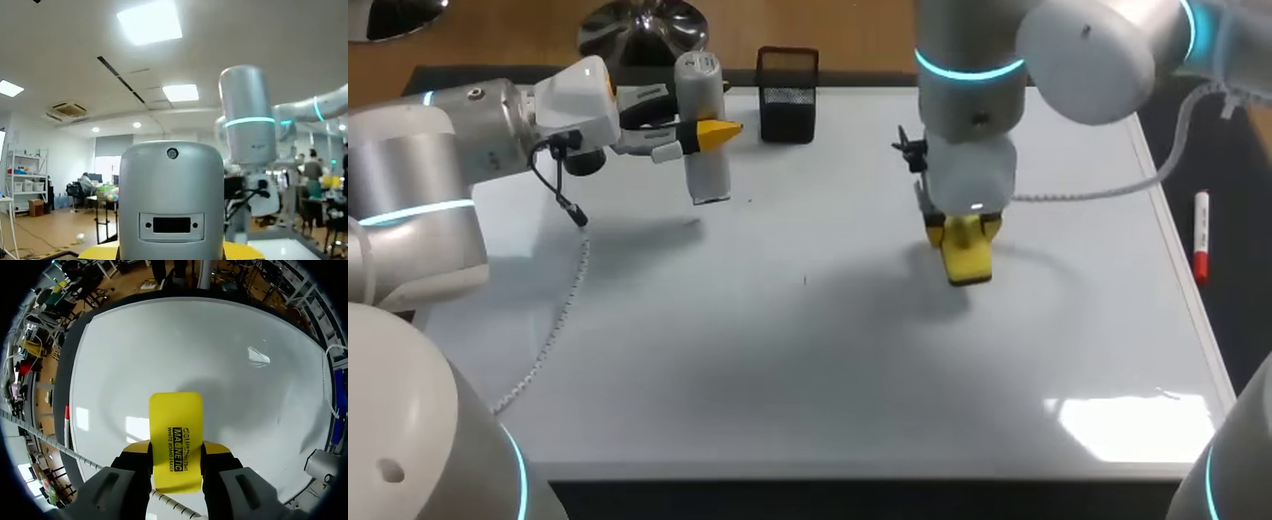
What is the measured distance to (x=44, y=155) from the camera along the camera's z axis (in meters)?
4.02

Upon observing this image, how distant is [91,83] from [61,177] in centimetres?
318.0

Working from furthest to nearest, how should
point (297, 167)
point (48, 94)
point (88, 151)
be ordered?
point (88, 151) → point (48, 94) → point (297, 167)

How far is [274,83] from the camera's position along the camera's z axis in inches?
111.17

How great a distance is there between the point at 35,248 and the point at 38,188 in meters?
2.58

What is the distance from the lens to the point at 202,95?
358.4cm

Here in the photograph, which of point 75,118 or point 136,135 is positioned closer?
point 75,118

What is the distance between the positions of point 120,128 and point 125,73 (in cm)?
266.4

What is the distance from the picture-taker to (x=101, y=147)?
18.398 ft

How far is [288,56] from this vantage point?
81.92 inches

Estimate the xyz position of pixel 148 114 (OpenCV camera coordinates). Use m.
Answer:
(-0.609, -0.378, 4.321)

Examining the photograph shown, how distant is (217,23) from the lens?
1777mm

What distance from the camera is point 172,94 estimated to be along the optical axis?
3456mm

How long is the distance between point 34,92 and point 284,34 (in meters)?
4.19

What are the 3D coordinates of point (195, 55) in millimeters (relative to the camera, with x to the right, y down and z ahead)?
(290, -1065, 2375)

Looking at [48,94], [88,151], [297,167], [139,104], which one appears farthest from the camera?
[88,151]

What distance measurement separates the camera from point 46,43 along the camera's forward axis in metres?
1.74

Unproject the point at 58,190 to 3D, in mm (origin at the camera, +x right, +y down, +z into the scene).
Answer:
(-3322, 1570, 4203)

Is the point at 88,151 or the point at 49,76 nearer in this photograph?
the point at 49,76

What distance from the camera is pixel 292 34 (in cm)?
166.5

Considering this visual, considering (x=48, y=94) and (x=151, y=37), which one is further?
(x=48, y=94)

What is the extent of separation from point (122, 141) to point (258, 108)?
558.0 cm

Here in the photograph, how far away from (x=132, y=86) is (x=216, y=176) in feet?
10.85
